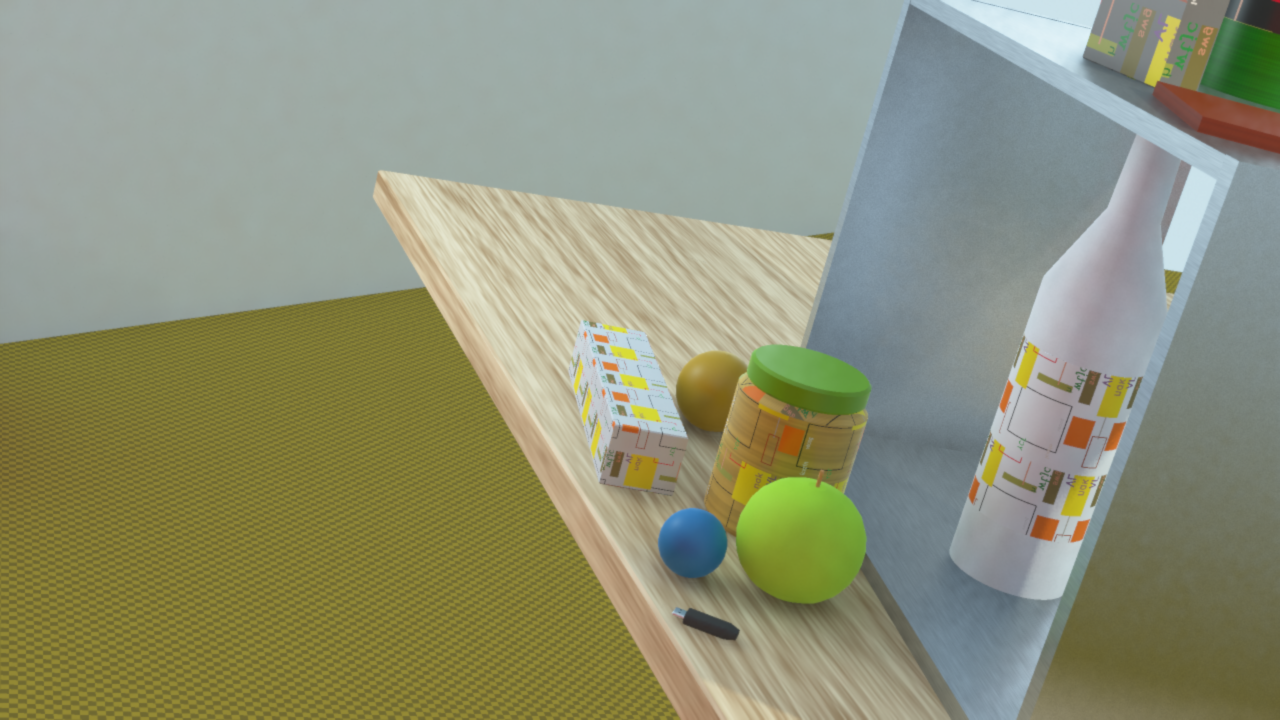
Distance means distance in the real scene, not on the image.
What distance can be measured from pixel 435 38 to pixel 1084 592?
11.079 ft

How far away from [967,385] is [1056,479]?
235mm

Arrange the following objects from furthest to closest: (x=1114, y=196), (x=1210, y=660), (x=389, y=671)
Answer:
1. (x=389, y=671)
2. (x=1114, y=196)
3. (x=1210, y=660)

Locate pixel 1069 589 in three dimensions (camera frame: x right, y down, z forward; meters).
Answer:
(0.203, 0.109, 0.819)

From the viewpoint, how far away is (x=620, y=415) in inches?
42.97

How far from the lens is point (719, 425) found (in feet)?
3.941

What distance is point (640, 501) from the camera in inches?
42.47

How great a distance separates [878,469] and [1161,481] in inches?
16.28

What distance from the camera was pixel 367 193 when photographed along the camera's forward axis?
4033mm

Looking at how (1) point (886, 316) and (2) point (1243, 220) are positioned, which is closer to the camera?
(2) point (1243, 220)

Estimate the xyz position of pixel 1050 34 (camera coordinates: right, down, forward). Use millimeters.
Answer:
(253, -201, 1069)

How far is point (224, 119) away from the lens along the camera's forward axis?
3.599 metres

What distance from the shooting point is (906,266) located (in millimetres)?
1218

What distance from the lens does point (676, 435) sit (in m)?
1.084

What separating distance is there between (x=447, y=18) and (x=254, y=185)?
0.629 m

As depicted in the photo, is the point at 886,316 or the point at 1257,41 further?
the point at 886,316

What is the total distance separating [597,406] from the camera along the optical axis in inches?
44.73
